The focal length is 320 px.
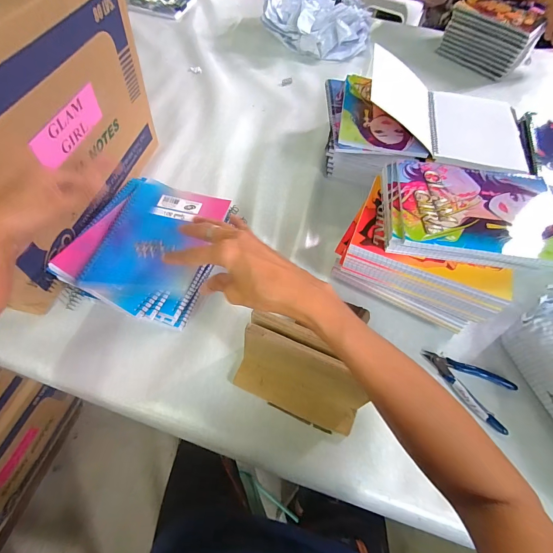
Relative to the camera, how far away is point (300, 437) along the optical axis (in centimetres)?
39.5

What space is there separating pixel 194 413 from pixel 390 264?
31.5 centimetres

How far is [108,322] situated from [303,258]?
317mm

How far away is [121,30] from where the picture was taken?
0.46 metres

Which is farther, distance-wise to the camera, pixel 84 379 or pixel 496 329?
pixel 496 329

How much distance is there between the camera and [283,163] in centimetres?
65.5

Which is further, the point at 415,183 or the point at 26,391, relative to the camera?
the point at 26,391

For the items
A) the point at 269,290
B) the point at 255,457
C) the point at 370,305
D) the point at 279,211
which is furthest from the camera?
the point at 279,211

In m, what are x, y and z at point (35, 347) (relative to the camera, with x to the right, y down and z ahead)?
(-0.328, 0.097, 0.414)

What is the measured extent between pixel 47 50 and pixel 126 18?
18.3 cm

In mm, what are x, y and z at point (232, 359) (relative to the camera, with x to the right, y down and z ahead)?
(-62, 115, 435)

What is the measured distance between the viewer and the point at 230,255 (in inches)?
10.73

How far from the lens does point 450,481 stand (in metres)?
0.25

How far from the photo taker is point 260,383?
417 millimetres

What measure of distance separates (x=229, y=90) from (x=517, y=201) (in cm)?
65.7

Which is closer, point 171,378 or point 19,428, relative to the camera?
point 171,378

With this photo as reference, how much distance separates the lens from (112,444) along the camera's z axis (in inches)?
42.81

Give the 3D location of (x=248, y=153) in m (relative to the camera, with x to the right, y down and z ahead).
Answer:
(-0.061, -0.260, 0.666)

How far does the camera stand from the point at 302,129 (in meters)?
0.72

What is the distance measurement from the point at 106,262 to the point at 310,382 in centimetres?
31.1

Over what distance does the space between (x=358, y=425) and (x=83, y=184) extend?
509mm

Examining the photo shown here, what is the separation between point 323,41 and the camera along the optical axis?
84.2 cm

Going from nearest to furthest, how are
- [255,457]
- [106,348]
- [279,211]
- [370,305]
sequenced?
[255,457]
[106,348]
[370,305]
[279,211]
